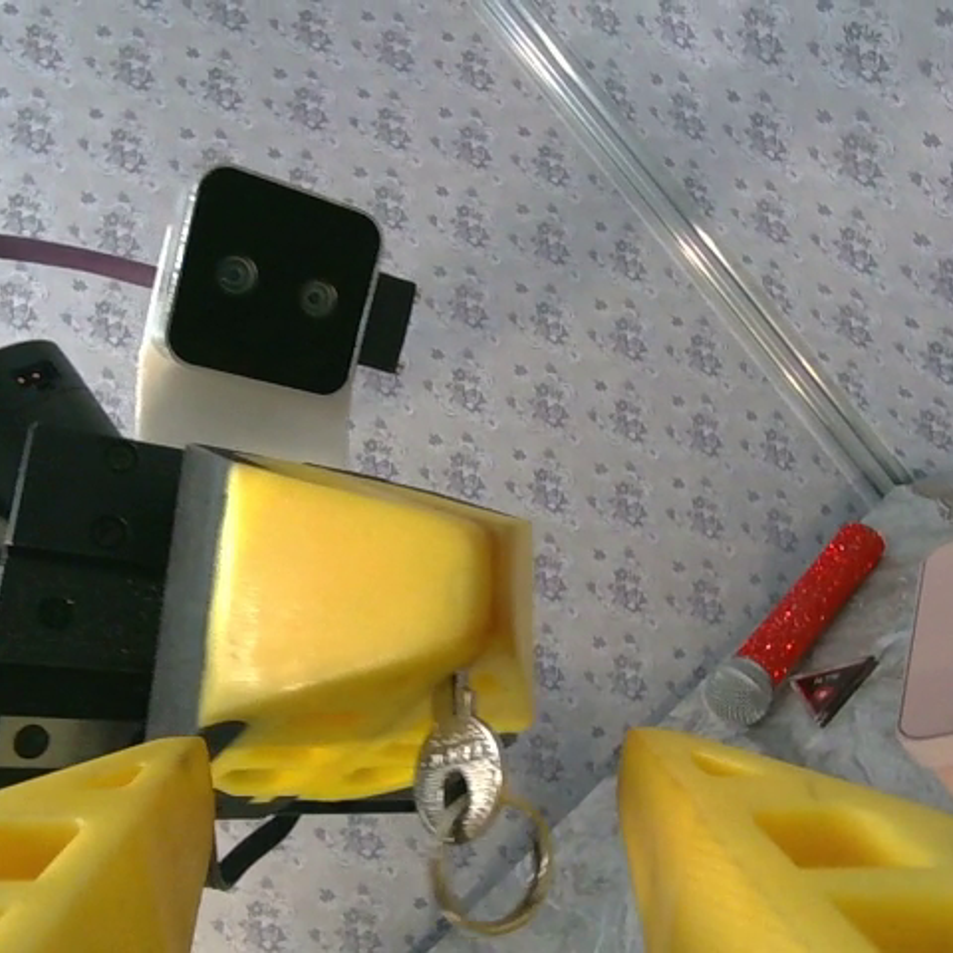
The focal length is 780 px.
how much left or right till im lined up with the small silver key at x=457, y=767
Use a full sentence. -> The sideways correction needed to align the end effector with the small silver key at x=457, y=767 is 0.2in right.
